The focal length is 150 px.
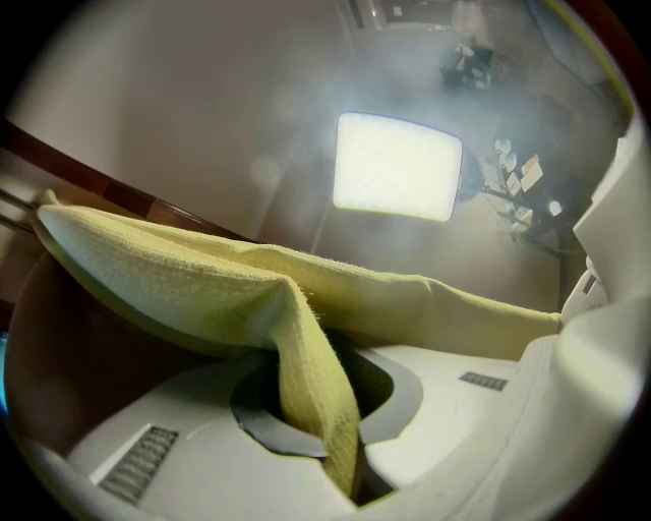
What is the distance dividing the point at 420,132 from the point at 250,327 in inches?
22.36

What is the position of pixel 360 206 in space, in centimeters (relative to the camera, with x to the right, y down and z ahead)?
(11.3, -16.7, 46.7)

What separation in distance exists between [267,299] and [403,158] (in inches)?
19.59

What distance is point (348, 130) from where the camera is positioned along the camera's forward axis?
1.223 feet

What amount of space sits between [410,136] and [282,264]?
19.84 inches

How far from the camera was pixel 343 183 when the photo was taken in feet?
1.48

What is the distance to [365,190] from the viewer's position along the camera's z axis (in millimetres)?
441

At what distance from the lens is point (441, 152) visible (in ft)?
1.08

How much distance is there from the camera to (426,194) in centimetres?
39.4

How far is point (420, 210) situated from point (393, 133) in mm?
242

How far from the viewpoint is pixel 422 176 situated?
37.5cm

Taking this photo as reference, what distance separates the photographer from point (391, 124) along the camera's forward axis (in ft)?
1.10

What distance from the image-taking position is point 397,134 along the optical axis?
0.34 metres

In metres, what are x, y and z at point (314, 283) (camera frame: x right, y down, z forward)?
(-0.007, 0.016, 0.099)

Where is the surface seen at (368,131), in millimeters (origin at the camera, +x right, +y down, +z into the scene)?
(126, -367, 360)

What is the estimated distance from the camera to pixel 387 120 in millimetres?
331
